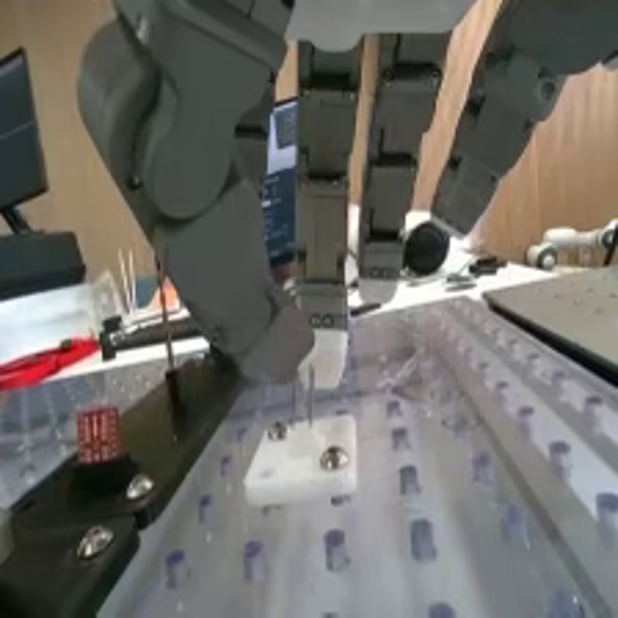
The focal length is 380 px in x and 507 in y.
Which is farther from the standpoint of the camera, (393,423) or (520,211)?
(520,211)

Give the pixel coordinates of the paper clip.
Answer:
(310,395)

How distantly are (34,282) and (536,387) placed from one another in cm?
135.2

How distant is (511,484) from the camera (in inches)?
4.45

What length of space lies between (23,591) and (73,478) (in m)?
0.057

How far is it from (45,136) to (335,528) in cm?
343.1

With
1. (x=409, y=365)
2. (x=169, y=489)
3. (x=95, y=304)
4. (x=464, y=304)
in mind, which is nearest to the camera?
(x=169, y=489)

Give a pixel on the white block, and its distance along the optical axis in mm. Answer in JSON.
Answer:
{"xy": [296, 475], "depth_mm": 127}

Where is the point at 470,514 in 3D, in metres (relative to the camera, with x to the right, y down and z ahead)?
(0.044, 0.044, 0.106)

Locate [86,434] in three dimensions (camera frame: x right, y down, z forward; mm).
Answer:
(-95, 40, 157)

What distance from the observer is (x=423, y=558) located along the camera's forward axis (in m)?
0.096

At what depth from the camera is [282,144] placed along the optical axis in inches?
38.72

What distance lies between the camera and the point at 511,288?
341 millimetres

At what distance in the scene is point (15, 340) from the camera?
103.0cm

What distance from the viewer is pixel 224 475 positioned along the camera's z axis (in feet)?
0.497

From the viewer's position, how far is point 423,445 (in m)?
0.142

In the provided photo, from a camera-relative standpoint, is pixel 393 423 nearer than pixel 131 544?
No

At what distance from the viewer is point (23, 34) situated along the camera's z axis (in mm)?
2677

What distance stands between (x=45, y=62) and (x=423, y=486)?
3.506m
